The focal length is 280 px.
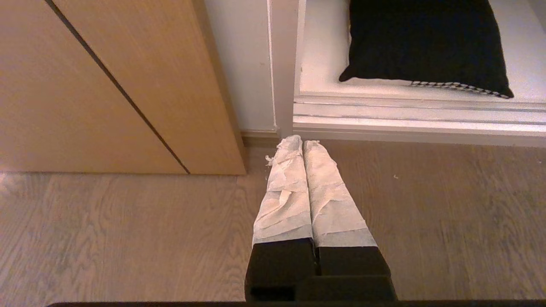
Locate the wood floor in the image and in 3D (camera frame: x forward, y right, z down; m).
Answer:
(106, 238), at (0.701, -0.426, 0.207)

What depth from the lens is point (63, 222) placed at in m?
0.723

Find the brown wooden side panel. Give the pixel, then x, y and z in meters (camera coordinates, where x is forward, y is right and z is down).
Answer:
(106, 85), at (0.419, -0.255, -0.110)

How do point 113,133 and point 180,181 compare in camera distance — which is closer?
point 113,133

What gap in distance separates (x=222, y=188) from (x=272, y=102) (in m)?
0.269

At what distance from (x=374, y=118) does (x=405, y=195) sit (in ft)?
0.723

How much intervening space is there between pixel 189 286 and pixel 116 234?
0.237 meters

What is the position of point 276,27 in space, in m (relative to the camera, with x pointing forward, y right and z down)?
(0.467, 0.004, -0.220)

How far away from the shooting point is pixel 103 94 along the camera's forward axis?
436 mm

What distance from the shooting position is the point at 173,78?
1.322ft

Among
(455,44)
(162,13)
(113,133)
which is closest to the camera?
(162,13)

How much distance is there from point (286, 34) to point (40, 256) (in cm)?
79.0

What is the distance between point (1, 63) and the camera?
14.90 inches

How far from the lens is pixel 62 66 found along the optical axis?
38.3cm

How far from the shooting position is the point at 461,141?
0.784 m

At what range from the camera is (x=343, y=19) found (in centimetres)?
90.6

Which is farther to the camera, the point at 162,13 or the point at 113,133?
the point at 113,133

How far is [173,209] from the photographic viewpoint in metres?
0.729

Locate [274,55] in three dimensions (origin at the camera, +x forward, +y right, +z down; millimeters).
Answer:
(524, 1, -193)
